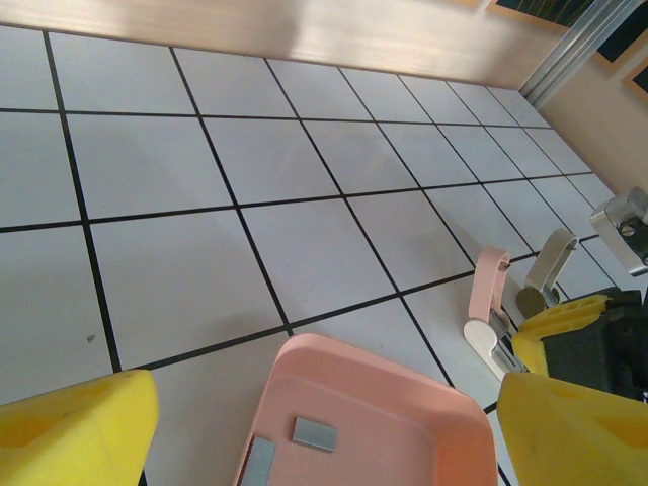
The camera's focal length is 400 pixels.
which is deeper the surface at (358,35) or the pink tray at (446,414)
surface at (358,35)

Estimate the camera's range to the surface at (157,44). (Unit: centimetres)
38.0

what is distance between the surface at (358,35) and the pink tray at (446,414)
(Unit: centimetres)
42.5

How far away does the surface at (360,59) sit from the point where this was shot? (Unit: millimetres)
506

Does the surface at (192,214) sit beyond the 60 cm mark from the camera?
No.

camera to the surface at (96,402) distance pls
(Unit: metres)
0.074

